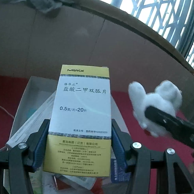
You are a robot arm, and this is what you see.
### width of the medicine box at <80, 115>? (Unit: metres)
0.055 metres.

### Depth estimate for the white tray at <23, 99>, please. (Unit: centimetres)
25.8 centimetres.

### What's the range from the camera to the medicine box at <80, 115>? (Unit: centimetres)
10.7 centimetres.

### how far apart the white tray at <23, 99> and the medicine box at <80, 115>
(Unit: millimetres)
200 millimetres.

